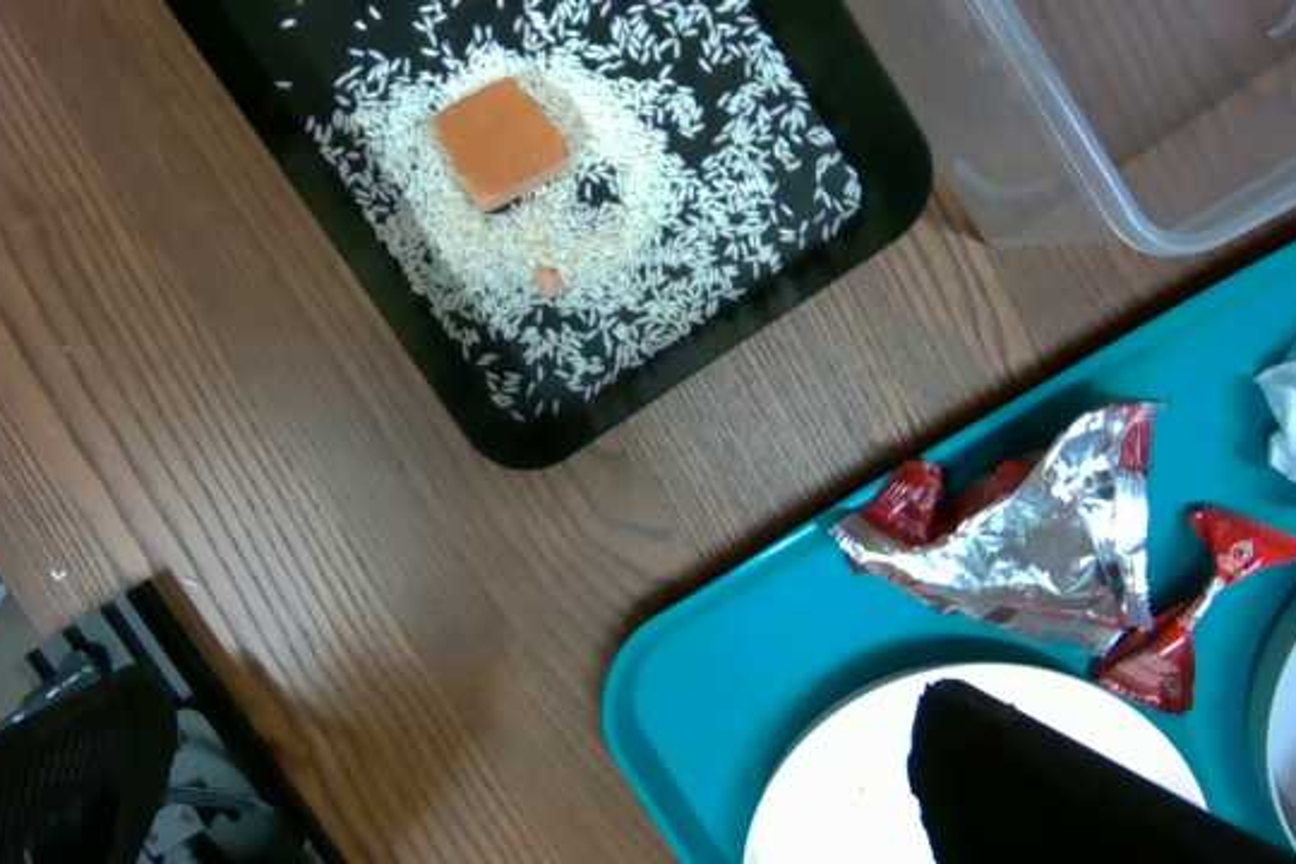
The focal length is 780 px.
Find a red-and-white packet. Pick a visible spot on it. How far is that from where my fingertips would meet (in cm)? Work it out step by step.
Where the fingertips would meet: pixel (536, 710), depth ~ 9.5 cm
Red-and-white packet: pixel (1143, 670), depth ~ 30.4 cm
Ahead = object depth - fingertip depth = 30.4 - 9.5 = 20.9 cm
Right of the fingertips ~ 23.7 cm
Down from the fingertips ~ 5.9 cm
Total distance = sqrt(ahead**2 + right**2 + down**2) = sqrt(20.9**2 + 23.7**2 + 5.9**2) = 32.1 cm
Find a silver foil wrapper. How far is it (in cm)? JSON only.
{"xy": [1035, 567], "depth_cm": 29.2}
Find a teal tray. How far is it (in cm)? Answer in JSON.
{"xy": [795, 632], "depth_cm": 32.5}
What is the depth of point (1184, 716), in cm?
32.1
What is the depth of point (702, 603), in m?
0.32
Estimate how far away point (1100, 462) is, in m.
0.29
